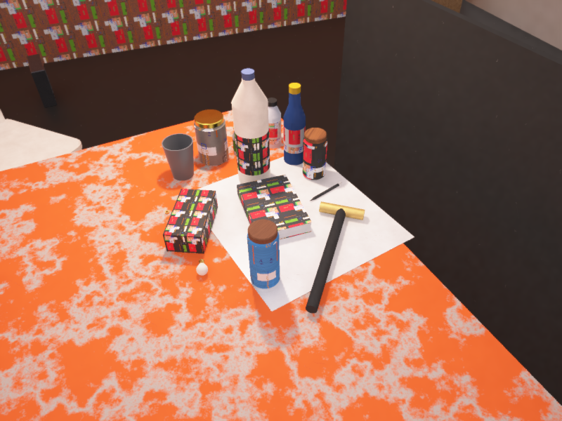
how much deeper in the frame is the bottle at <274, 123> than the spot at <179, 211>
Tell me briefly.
The bottle at <274, 123> is farther by 0.8 ft.
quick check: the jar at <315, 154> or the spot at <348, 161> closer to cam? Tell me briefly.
That would be the jar at <315, 154>.
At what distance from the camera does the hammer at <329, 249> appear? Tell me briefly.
Estimated at 3.5 ft.
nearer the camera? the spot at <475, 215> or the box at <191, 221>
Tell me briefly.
It looks like the box at <191, 221> is nearer.
